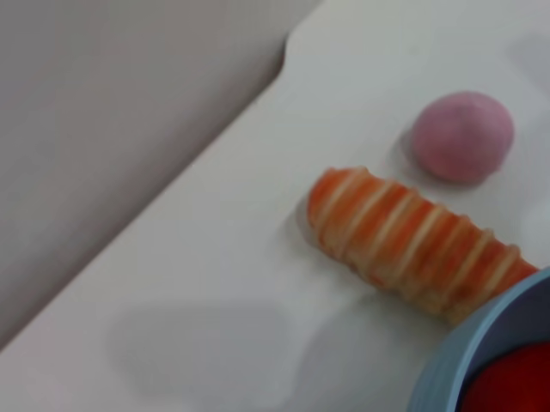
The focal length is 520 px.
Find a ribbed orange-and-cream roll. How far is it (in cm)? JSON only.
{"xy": [409, 246], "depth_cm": 29.6}
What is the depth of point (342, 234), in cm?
31.1
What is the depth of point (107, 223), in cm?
37.8
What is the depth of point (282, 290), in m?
0.325
